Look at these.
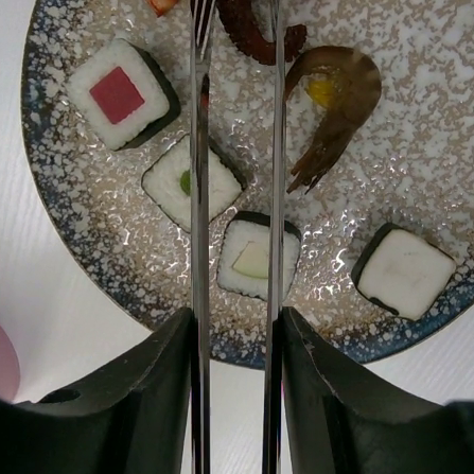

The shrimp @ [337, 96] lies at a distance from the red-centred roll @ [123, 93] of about four inches.
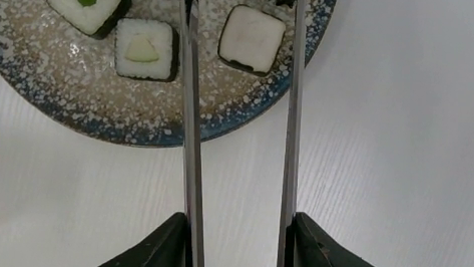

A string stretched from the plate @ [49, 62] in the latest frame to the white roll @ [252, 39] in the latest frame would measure six inches.
